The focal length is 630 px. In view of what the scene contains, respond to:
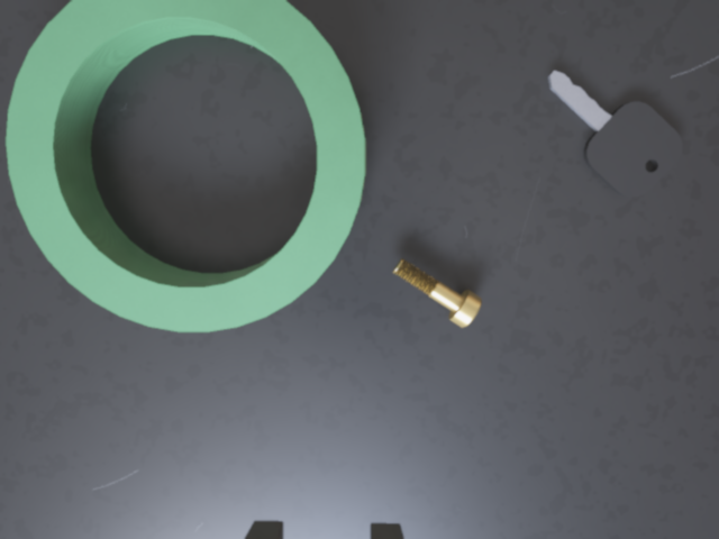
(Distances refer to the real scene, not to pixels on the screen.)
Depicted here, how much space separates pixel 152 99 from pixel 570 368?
0.534 ft

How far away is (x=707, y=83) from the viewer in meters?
0.194

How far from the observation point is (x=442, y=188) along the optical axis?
0.202 m

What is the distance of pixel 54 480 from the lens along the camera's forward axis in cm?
22.3

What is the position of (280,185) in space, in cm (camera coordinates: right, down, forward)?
(-2.6, -2.7, 20.3)

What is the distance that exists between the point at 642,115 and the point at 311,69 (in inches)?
4.03

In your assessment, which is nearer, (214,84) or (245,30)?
(245,30)

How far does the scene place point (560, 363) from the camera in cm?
21.1

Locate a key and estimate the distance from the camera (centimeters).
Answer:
[622,139], 19.4 centimeters

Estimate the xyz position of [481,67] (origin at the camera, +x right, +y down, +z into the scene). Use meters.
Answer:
(0.038, -0.063, 0.195)

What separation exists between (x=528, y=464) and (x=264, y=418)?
9.3 cm

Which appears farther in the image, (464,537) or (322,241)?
(464,537)

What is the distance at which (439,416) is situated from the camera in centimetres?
21.5

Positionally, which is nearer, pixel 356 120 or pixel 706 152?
pixel 356 120

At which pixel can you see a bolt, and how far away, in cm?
(442,293), 19.9 cm

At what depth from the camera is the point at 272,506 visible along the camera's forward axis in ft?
0.731

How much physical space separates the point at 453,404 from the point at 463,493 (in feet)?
0.108

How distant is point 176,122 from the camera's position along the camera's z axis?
0.659 ft

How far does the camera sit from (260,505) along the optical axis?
22.3cm
